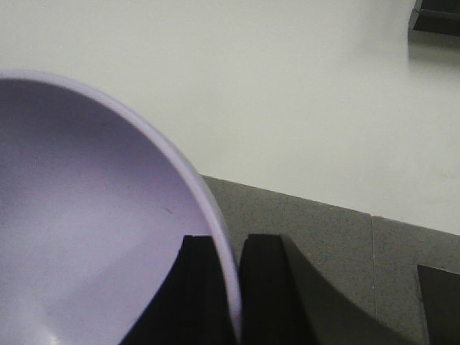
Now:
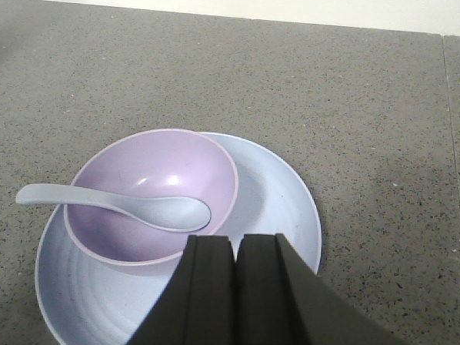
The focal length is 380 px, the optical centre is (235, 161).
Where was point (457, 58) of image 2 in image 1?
[382, 238]
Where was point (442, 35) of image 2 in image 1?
[372, 215]
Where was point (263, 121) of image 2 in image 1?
hidden
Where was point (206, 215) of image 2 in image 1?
out of view
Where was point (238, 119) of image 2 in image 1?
hidden
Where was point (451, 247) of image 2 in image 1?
out of view
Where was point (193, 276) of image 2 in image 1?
on the gripper
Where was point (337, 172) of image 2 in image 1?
hidden
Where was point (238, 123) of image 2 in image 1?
hidden
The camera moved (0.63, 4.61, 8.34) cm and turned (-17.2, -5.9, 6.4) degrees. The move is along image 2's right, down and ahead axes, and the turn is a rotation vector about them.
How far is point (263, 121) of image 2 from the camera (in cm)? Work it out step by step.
Same point in image 1: hidden, so can't triangulate
Estimated depth ≈ 43.6 cm
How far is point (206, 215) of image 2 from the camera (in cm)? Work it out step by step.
Same point in image 1: out of view, so can't triangulate
Estimated depth ≈ 33.5 cm
